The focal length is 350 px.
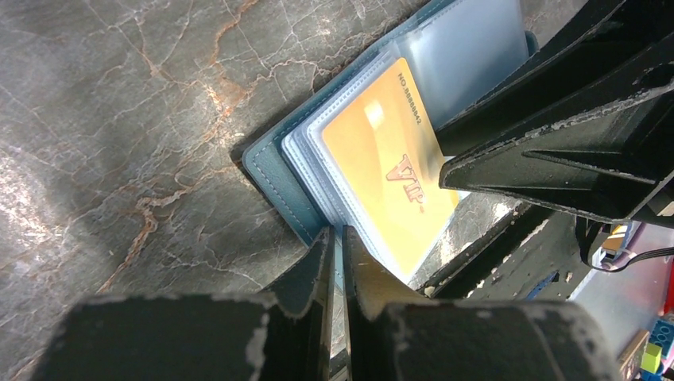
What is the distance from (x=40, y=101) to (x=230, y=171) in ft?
0.178

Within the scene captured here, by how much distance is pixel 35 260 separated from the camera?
0.097m

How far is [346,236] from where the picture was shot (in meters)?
0.127

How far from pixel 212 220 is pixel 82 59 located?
0.061 metres

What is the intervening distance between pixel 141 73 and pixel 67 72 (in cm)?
1.8

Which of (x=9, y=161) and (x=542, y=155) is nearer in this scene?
(x=9, y=161)

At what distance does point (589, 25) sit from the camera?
137 millimetres

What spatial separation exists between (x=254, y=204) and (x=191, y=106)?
0.135 feet

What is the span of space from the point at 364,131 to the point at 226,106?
51mm

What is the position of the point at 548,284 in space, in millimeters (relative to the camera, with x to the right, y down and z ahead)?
(183, 82, 304)

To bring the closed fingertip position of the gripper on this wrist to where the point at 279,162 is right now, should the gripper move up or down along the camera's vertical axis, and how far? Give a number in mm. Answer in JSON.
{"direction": "up", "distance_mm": 29}

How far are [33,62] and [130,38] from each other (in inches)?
0.94

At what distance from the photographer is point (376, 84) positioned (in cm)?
13.4

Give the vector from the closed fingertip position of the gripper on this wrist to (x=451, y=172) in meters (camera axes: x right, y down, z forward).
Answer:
(0.050, -0.027, 0.000)

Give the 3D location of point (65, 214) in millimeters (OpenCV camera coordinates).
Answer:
(-80, 7, 98)

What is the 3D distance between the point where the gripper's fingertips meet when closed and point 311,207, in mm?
19

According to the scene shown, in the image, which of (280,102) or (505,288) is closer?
(280,102)

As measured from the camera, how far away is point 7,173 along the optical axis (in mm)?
90

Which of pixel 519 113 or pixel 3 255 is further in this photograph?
pixel 519 113

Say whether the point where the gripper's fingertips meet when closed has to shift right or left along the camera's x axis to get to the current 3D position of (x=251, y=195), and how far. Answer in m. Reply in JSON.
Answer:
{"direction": "left", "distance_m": 0.032}

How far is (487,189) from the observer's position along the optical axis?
155 millimetres

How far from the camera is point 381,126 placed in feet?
0.458

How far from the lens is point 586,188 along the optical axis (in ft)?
0.505

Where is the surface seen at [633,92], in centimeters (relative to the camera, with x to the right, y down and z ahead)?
(9.7, -3.3, 11.3)

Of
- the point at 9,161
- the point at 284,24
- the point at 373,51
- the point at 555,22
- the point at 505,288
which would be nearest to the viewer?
the point at 9,161

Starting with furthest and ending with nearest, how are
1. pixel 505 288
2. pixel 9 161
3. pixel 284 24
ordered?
1. pixel 505 288
2. pixel 284 24
3. pixel 9 161

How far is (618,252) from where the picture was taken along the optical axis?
1.326 ft
